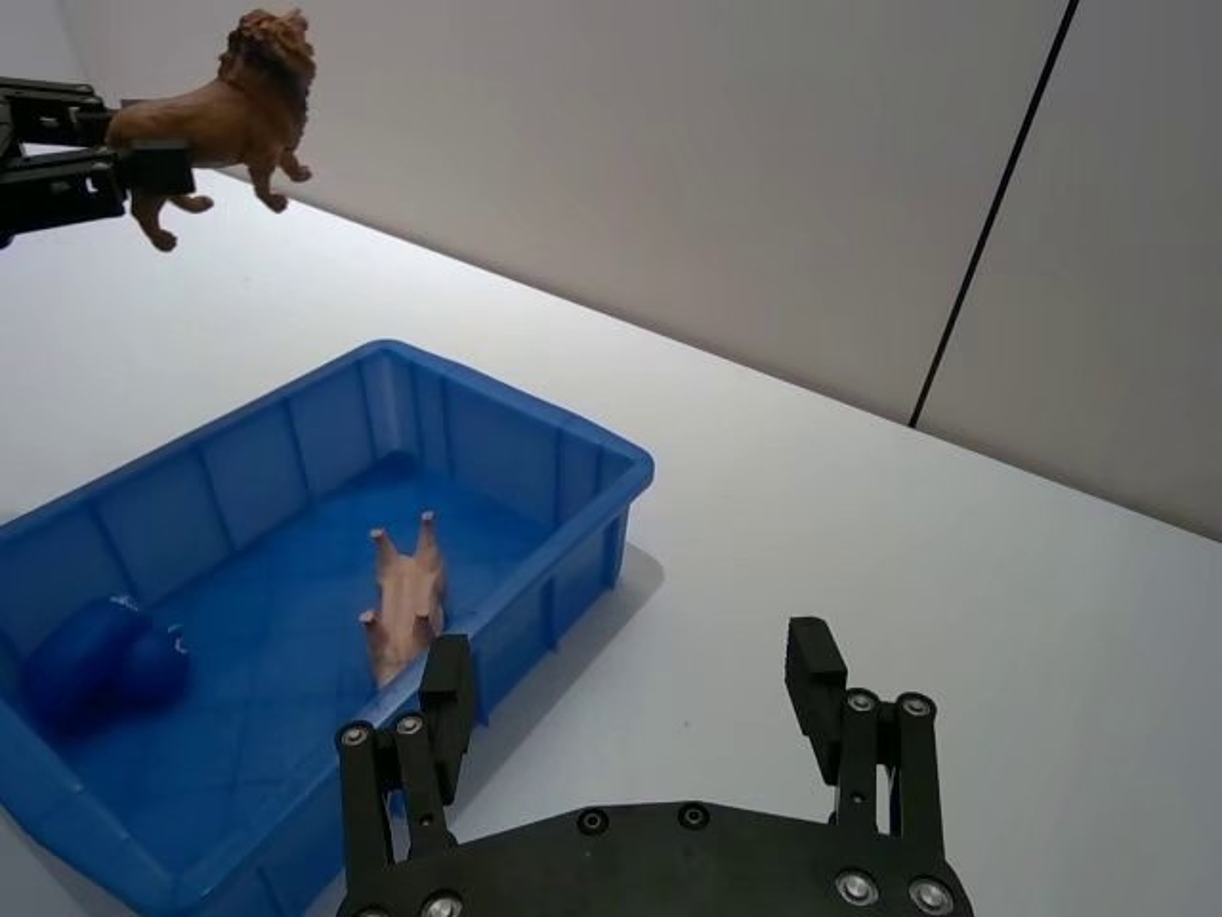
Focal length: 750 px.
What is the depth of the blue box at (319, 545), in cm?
29.0
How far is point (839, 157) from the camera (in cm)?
45.8
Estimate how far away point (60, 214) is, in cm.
26.1
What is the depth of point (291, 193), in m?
0.75
